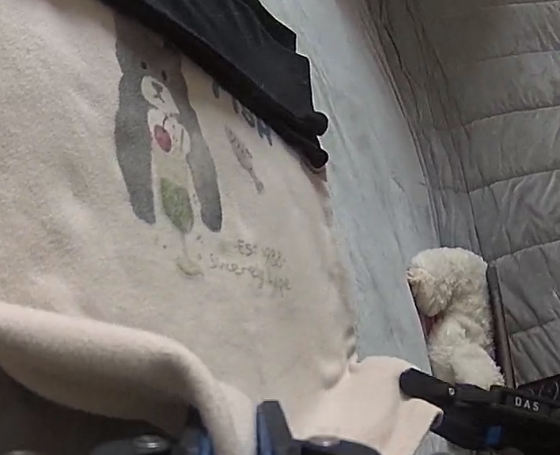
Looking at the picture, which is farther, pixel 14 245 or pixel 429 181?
pixel 429 181

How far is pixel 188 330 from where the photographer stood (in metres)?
0.266

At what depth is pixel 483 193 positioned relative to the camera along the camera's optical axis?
1.071 metres

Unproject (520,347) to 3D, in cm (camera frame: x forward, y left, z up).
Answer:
(95.3, -41.8, -20.0)

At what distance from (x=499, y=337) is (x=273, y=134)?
0.549 m

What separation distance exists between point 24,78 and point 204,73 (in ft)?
0.578

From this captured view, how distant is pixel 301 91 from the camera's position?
0.516m

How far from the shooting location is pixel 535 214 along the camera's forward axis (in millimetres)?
1032

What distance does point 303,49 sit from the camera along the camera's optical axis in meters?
0.655

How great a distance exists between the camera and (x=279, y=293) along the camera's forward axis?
37.6cm

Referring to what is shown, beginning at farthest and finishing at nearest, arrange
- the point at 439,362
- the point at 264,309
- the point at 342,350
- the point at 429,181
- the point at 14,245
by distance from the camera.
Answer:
the point at 429,181
the point at 439,362
the point at 342,350
the point at 264,309
the point at 14,245

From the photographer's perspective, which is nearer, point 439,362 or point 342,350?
point 342,350

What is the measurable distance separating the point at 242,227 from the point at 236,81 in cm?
10.5

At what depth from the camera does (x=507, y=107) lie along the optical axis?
112.1 cm

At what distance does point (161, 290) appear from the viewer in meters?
0.256

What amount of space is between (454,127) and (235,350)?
950mm

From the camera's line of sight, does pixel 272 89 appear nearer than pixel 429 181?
Yes

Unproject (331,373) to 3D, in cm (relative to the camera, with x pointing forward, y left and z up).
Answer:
(42.1, -3.8, -10.5)

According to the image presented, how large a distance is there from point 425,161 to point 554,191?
260 mm

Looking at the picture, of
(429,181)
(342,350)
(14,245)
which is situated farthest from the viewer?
(429,181)

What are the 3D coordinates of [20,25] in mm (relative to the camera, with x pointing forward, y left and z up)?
(213, 102, 83)

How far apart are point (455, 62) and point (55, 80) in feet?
3.625

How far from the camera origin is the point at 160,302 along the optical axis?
25.3 centimetres
